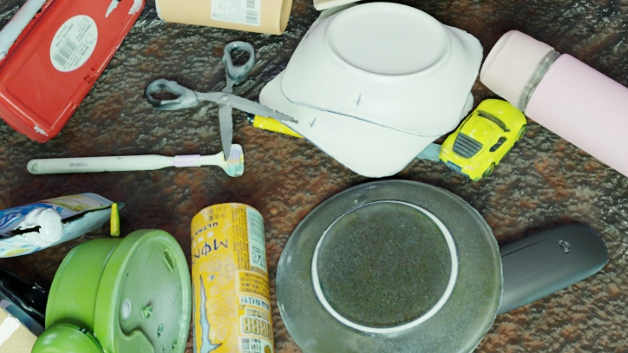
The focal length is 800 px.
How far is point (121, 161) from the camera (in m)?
0.689
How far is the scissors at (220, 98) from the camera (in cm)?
72.0
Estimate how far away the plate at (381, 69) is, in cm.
70.9
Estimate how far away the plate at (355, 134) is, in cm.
72.8
